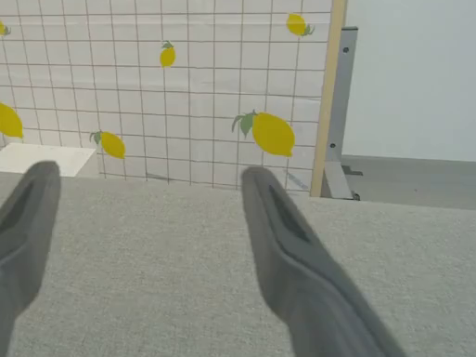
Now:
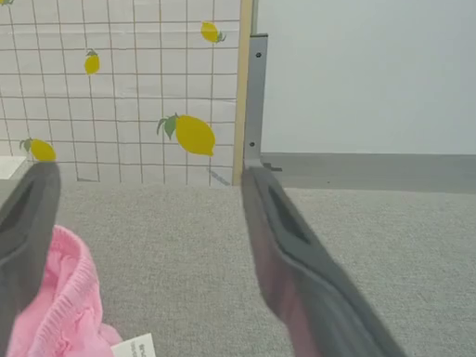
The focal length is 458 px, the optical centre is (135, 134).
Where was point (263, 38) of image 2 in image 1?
[353, 32]
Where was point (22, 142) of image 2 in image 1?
[93, 134]
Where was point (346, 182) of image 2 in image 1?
[439, 192]
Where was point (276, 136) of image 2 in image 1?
[360, 137]
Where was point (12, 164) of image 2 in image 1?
[81, 156]
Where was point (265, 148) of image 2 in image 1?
[347, 150]
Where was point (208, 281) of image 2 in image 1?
hidden
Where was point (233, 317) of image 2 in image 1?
out of view
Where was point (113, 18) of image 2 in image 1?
[192, 8]
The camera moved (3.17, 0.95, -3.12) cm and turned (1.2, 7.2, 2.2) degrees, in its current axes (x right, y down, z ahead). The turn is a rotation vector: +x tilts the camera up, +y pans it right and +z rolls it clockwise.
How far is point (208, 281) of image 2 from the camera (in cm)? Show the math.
Same point in image 1: hidden, so can't triangulate
Depth ≈ 30.7 cm
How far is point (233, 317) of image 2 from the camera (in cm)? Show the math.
Same point in image 1: out of view, so can't triangulate
Depth ≈ 27.7 cm
